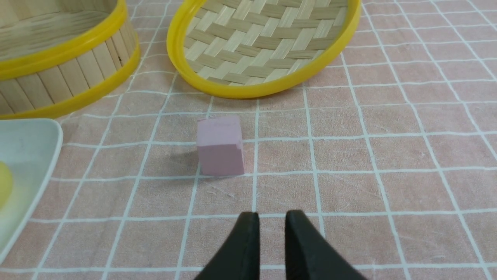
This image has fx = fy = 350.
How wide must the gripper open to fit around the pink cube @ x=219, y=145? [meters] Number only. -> 0.034
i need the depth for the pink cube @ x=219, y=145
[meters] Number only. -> 0.267
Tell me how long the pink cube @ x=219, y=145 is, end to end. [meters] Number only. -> 0.048
